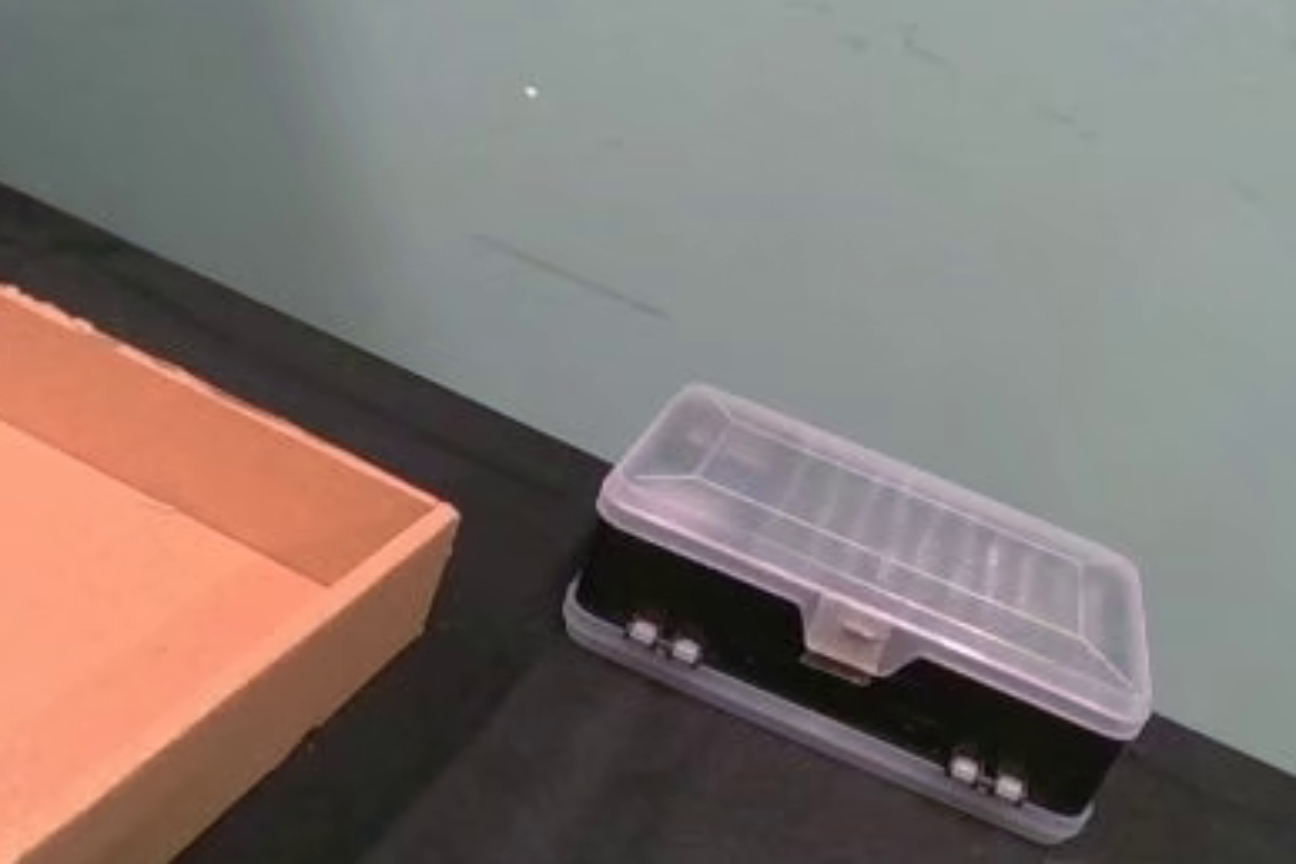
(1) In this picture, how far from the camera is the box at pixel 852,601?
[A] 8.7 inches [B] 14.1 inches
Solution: B
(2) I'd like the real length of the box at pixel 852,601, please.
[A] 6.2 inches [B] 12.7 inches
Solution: A
